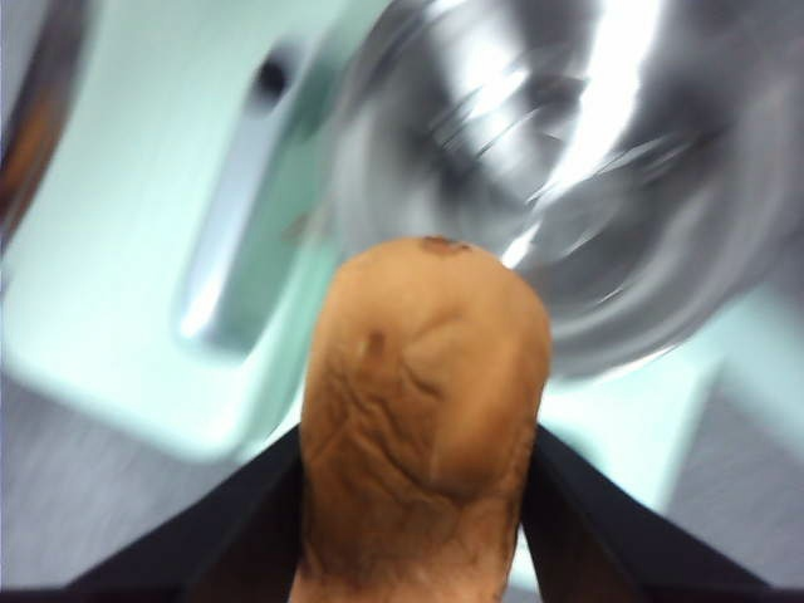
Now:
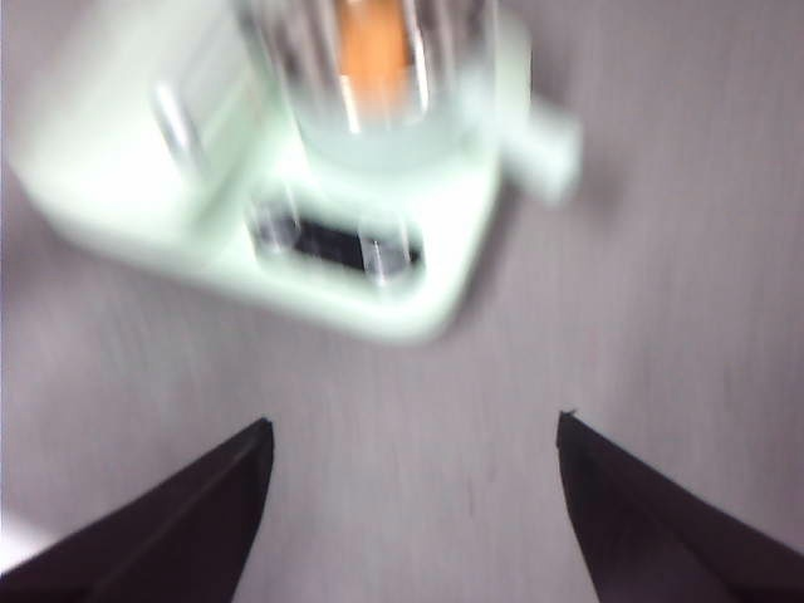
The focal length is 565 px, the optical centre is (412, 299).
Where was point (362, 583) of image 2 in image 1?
out of view
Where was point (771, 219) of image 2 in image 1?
out of view
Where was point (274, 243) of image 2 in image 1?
hidden
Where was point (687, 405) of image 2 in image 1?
out of view
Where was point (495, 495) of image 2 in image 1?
out of view
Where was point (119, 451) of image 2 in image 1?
out of view
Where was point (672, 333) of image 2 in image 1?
out of view
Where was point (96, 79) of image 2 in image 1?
[62, 180]
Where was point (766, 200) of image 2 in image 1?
out of view
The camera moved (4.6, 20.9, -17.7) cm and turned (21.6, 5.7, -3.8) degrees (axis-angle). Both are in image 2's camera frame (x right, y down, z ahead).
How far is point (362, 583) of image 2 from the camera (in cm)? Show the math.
Same point in image 1: out of view, so can't triangulate
Depth by eye ≈ 35.7 cm
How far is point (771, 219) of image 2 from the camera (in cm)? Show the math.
Same point in image 1: out of view, so can't triangulate
Depth by eye ≈ 43.1 cm
